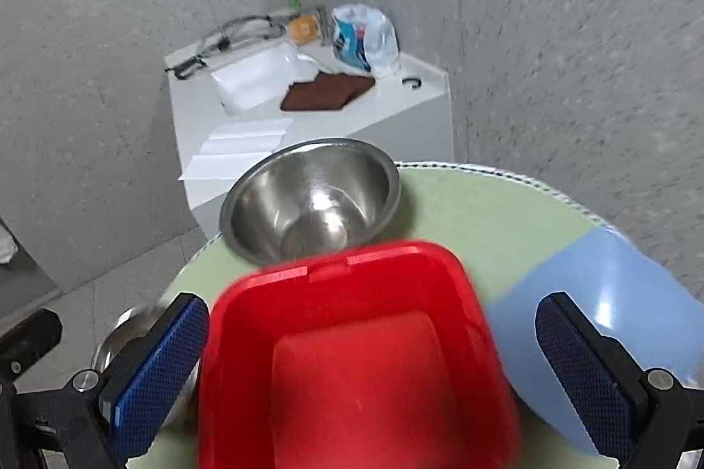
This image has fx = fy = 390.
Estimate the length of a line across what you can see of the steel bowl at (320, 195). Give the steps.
Actual span ≈ 20.1 cm
Edge pixels: (220, 216), (399, 181)
Span in the image = sqrt((399 - 220)^2 + (216 - 181)^2) = 182 px
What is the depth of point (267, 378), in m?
0.33
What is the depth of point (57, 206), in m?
1.44
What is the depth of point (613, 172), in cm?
51.8
